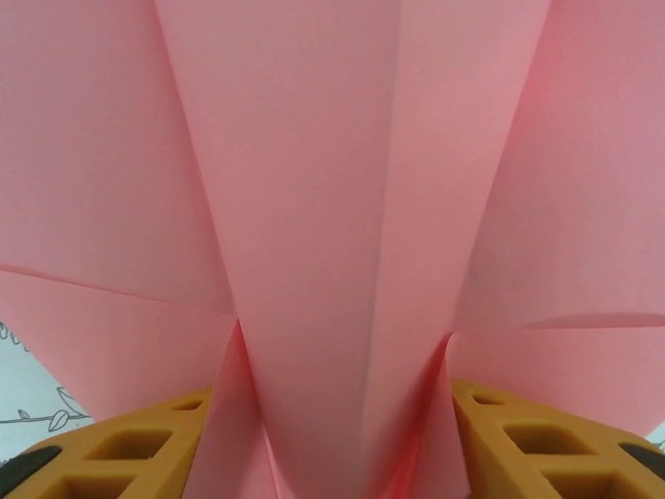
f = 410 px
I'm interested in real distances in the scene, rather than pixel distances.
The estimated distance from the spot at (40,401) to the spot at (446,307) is 93 mm.
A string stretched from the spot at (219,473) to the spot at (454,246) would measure 61 mm.
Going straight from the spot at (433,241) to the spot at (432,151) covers 16 mm.
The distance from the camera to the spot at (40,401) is 93 mm.
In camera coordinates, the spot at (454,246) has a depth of 75 mm.
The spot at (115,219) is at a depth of 79 mm.
